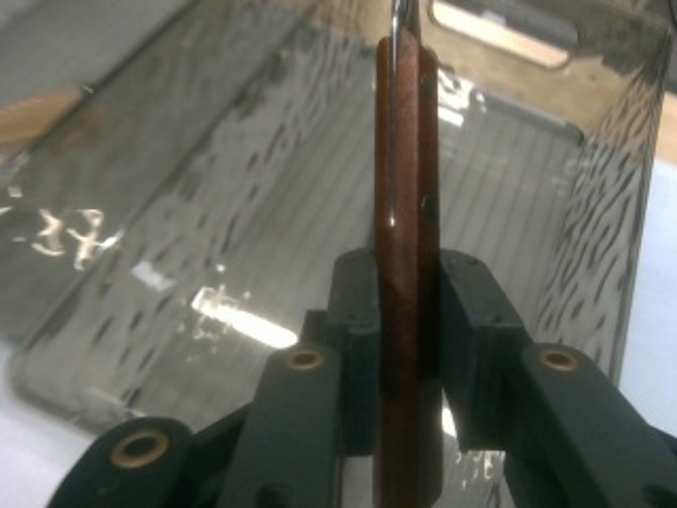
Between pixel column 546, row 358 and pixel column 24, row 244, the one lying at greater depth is pixel column 24, row 244.
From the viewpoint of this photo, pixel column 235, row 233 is 23.0 centimetres away.
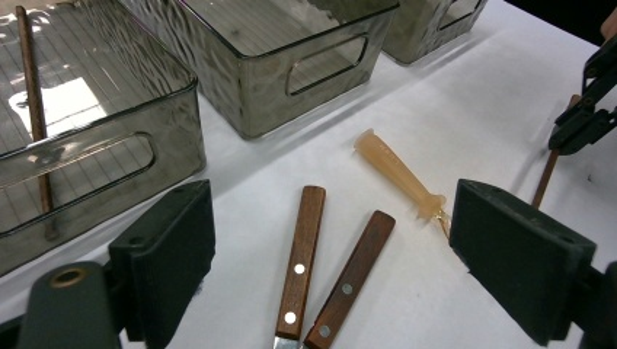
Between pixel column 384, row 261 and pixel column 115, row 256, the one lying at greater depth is pixel column 384, row 261.
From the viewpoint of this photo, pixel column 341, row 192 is 23.3 centimetres away.
